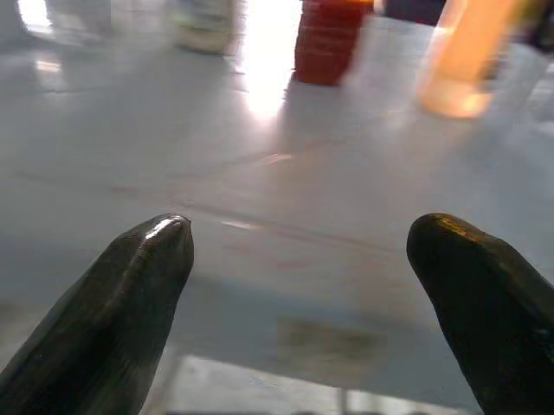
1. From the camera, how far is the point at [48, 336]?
58 millimetres
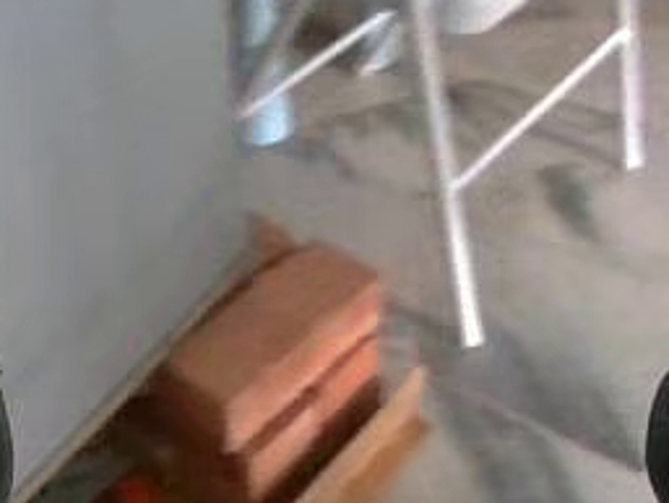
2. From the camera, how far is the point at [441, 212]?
1086 millimetres
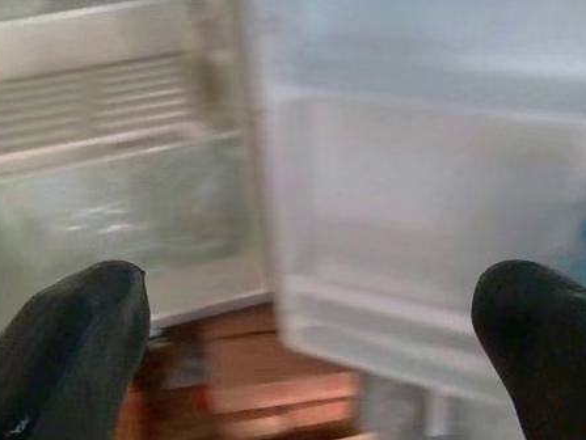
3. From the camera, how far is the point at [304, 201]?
563 millimetres
